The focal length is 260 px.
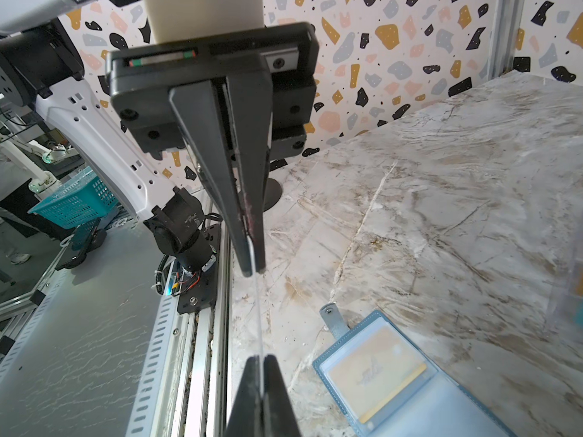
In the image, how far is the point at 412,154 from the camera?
54.9 cm

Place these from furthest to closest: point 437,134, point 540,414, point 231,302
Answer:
1. point 437,134
2. point 231,302
3. point 540,414

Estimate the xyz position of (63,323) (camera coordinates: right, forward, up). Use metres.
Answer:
(-0.475, 0.486, -0.205)

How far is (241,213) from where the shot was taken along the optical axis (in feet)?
0.35

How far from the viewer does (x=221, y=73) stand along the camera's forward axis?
0.11 metres

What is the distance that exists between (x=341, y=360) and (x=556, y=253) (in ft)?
0.89

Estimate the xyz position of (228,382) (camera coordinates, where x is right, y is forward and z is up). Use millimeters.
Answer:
(-82, 324, -197)

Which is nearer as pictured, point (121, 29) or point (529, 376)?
point (529, 376)

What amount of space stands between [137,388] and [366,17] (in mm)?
787

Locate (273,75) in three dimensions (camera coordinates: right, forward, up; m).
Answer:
(-0.010, 0.138, 0.071)

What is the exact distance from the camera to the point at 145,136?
13.8cm

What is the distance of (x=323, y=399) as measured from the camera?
0.934ft

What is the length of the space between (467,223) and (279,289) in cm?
28.0

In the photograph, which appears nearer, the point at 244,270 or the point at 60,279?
the point at 244,270

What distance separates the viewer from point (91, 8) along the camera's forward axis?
0.49m

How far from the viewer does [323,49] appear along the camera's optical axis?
61.7cm

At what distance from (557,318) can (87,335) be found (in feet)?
2.18

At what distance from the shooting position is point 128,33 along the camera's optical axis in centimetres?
52.5

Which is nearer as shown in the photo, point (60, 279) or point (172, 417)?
point (172, 417)

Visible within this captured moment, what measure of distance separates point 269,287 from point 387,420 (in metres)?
0.21

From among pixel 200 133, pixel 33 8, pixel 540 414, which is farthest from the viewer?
pixel 540 414

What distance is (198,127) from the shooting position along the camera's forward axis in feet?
0.34

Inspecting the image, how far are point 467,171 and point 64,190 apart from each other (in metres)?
1.03
